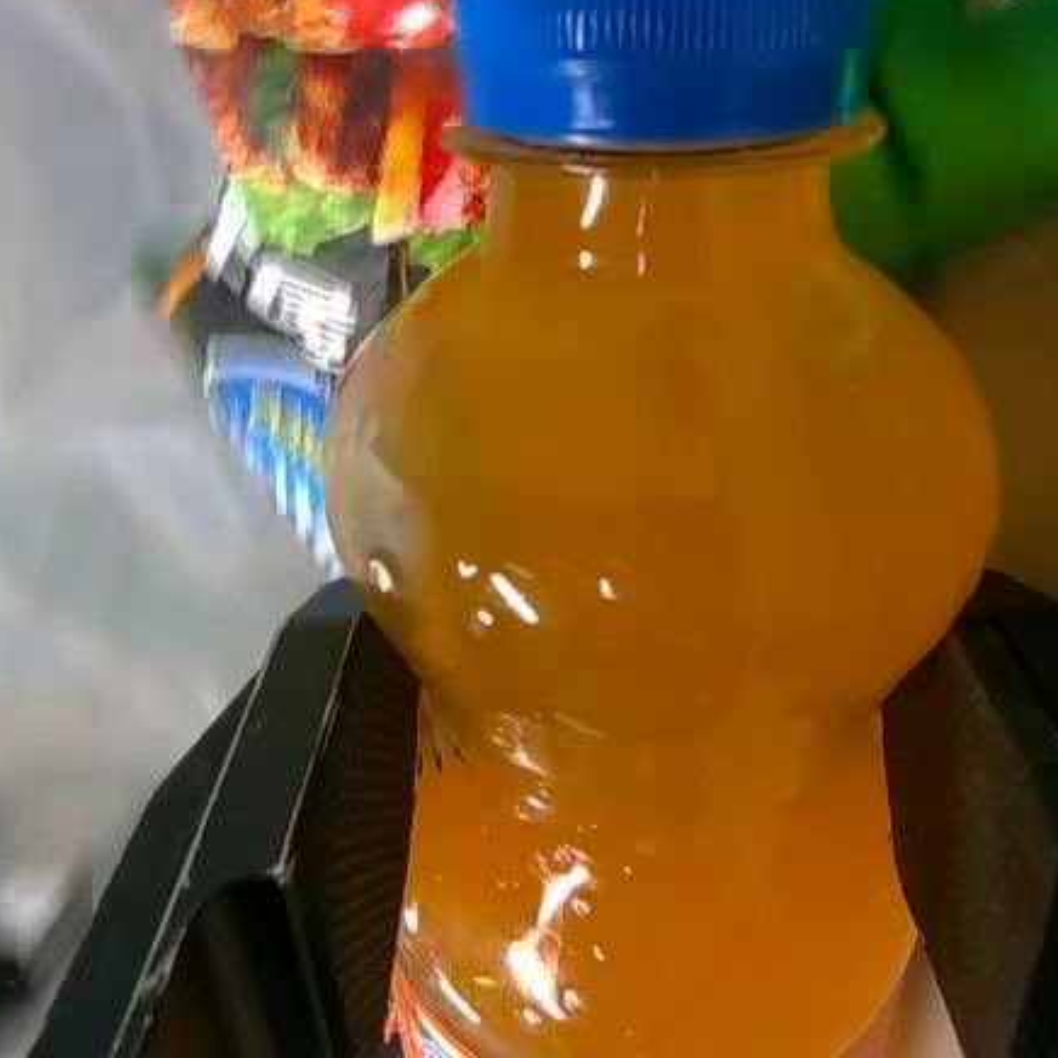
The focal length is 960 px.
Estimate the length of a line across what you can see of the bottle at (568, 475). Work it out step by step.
Real size ~ 5.2 cm
Edge pixels: (328, 475), (993, 475)
Apparent size = 993 - 328 = 665 px
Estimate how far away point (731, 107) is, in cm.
6.2
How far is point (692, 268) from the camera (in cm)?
6.5
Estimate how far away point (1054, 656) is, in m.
0.069
